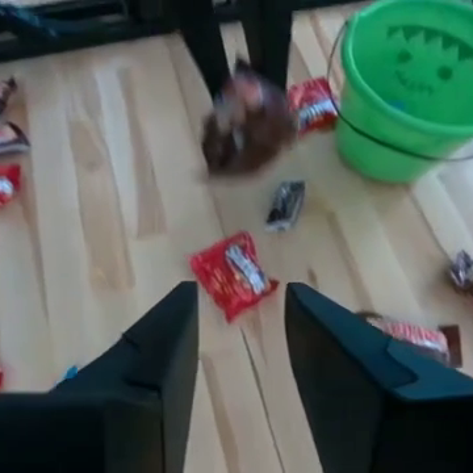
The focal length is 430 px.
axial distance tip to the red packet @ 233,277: 11in
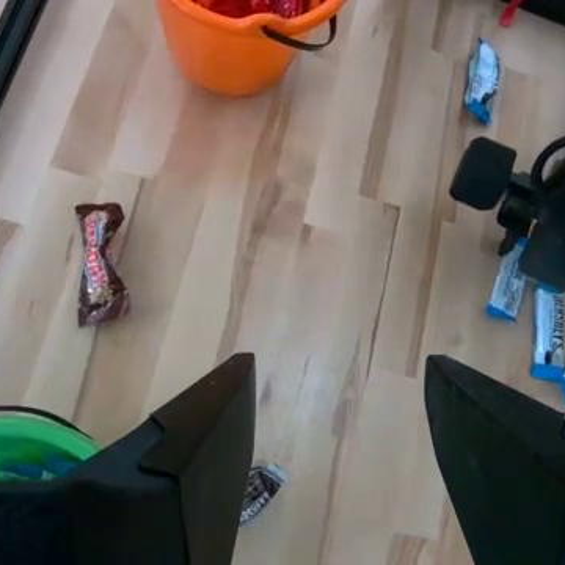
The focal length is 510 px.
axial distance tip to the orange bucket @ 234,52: 13in
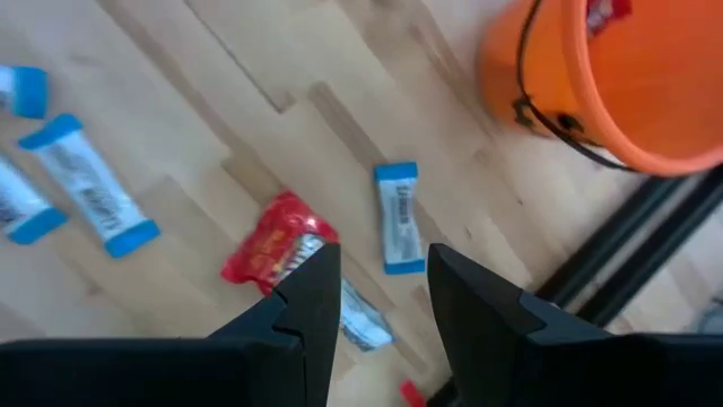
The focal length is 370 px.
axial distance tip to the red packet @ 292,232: 6in
